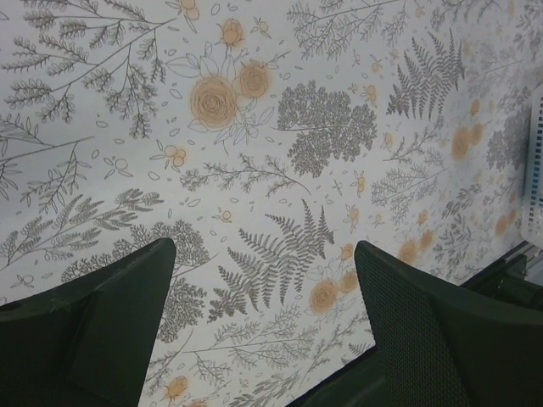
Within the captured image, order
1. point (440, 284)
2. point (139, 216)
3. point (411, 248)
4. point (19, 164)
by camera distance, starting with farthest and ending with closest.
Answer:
point (411, 248)
point (139, 216)
point (19, 164)
point (440, 284)

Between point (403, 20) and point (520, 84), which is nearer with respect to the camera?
point (403, 20)

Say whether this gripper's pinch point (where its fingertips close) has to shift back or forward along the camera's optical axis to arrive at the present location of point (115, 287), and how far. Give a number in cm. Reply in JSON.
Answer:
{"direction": "back", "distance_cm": 5.5}

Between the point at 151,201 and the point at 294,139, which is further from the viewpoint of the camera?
the point at 294,139

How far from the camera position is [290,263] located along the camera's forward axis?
33.6 centimetres

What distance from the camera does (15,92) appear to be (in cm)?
19.6

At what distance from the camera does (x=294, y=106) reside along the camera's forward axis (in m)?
0.301

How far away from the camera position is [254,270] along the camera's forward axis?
31.5 cm

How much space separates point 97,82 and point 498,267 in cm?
68.8

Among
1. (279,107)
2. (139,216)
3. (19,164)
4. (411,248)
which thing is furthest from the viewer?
(411,248)

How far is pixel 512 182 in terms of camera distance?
1.856ft

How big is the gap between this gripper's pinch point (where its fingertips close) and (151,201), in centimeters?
13.4

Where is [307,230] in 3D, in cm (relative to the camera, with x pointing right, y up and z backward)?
(4.3, -2.4, -33.9)

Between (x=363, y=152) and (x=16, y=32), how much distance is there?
305 millimetres

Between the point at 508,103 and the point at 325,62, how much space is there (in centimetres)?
37.3

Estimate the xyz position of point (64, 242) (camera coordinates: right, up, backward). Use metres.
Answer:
(-0.137, -0.024, -0.226)

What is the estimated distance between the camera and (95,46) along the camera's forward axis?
21.2 centimetres

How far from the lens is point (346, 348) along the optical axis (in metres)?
0.413

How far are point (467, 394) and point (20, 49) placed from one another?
0.853 feet

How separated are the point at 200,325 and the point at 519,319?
268mm

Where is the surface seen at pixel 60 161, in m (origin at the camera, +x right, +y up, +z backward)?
(-0.133, 0.029, -0.215)

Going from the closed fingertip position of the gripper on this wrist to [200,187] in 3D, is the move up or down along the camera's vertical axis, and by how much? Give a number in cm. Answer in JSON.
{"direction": "up", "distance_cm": 3.3}

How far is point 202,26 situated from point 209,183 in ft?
0.387

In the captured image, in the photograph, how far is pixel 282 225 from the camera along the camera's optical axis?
1.056 ft

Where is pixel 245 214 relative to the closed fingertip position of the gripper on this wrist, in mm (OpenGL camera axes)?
(-16, 11, -147)

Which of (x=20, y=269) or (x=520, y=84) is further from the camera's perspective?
(x=520, y=84)

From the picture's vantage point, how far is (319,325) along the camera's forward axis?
378 mm
